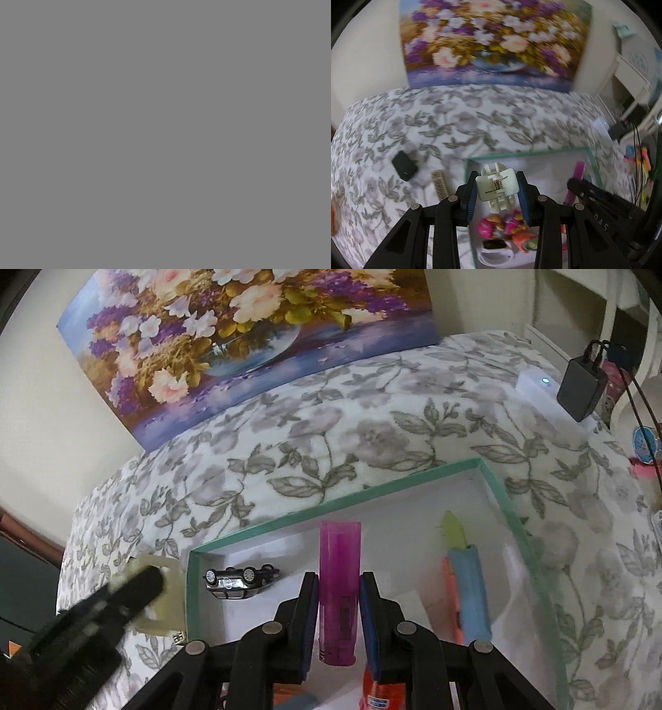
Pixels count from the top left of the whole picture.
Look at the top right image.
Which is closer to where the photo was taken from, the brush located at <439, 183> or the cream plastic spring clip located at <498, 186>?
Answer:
The cream plastic spring clip
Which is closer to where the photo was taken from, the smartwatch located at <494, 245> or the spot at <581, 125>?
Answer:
The smartwatch located at <494, 245>
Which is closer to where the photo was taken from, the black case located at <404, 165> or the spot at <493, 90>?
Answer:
The black case located at <404, 165>
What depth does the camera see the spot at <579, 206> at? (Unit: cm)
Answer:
6.2cm
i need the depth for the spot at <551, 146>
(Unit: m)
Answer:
0.284m
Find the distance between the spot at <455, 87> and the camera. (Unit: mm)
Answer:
361mm
